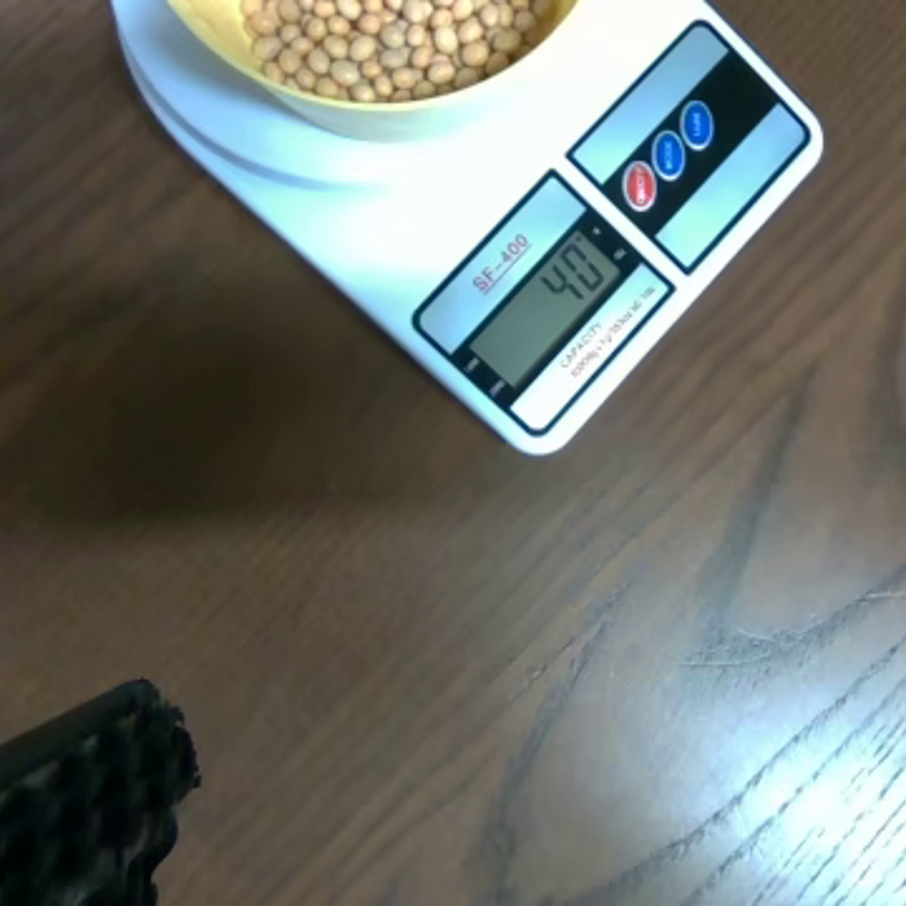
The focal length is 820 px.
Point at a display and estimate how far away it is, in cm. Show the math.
Pixel: (522, 338)
Opposite edges: (491, 369), (601, 251)
Size in the image = √((601 - 491)² + (369 - 251)²) = 161 px
True size ≈ 5.2 cm
Distance = focal length × true size / size in the image = 820 × 5.2 / 161 = 26.5 cm
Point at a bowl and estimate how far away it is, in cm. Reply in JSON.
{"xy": [408, 122], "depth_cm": 22.1}
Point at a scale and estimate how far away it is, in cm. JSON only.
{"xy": [522, 237], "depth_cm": 26.0}
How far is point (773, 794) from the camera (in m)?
0.271
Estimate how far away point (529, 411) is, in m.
0.259
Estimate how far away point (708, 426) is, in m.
0.281
